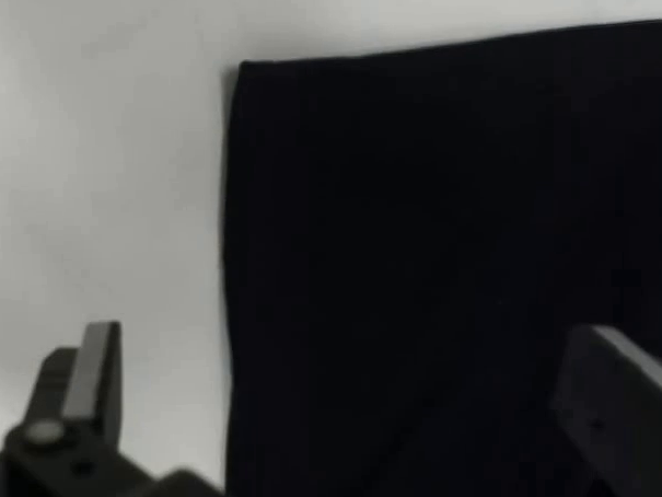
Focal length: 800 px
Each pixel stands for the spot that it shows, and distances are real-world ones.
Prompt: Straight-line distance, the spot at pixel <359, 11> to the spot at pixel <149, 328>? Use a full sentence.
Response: A string stretched from the spot at pixel <359, 11> to the spot at pixel <149, 328> would measure 12.3 centimeters.

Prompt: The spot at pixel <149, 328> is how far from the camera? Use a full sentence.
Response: Looking through the camera, the spot at pixel <149, 328> is about 27.1 centimeters away.

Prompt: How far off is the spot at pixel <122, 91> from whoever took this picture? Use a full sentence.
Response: The camera is separated from the spot at pixel <122, 91> by 23.1 centimeters.

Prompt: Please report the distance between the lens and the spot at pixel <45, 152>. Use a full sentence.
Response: The distance from the camera to the spot at pixel <45, 152> is 23.2 centimeters.

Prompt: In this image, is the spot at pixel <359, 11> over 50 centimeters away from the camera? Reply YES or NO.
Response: NO.

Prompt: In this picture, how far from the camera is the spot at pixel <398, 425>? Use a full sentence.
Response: Measured from the camera, the spot at pixel <398, 425> is 32.0 centimeters away.

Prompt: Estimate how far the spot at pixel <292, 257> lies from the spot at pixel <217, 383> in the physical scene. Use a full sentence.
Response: The Euclidean distance from the spot at pixel <217, 383> to the spot at pixel <292, 257> measures 5.7 centimeters.

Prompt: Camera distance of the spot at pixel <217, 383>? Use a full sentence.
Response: Measured from the camera, the spot at pixel <217, 383> is 29.0 centimeters away.

